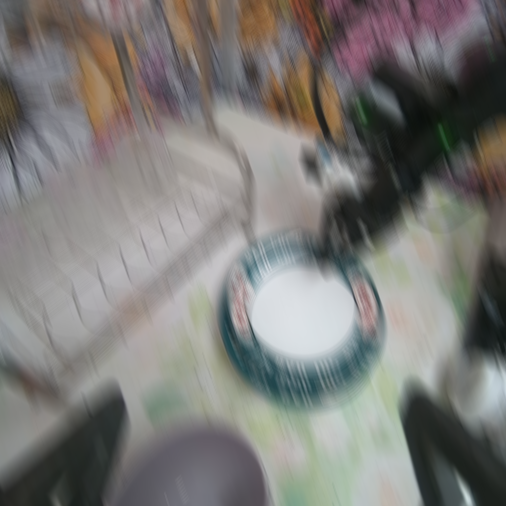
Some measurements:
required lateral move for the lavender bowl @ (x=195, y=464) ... left
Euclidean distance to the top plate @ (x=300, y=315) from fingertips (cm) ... 30.8
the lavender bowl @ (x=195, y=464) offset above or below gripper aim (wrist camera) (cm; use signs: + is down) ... +18.5
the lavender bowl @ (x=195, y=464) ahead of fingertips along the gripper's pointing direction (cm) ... 8.1
